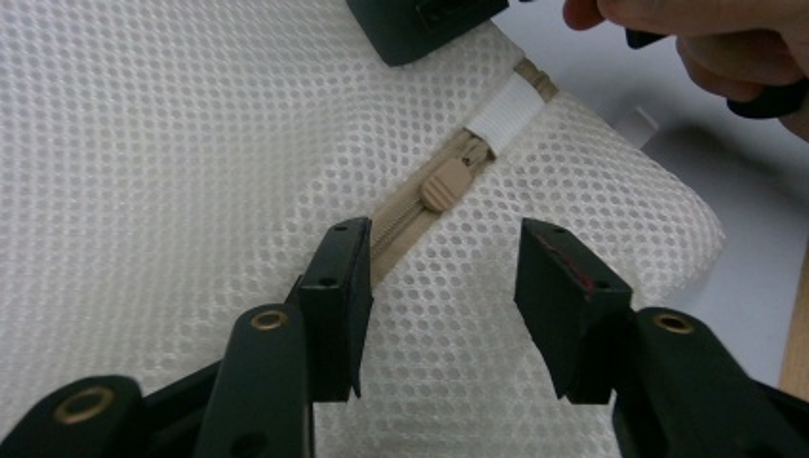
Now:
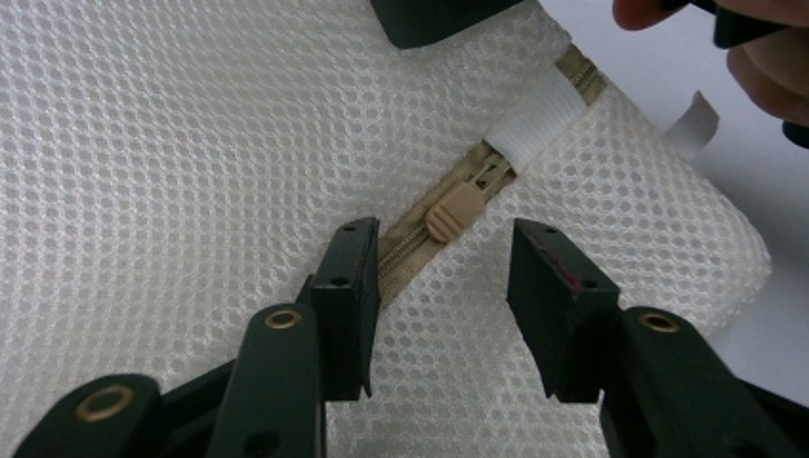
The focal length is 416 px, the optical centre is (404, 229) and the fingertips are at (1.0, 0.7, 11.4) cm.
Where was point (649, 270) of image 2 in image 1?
[626, 240]
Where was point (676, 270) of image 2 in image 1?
[649, 240]
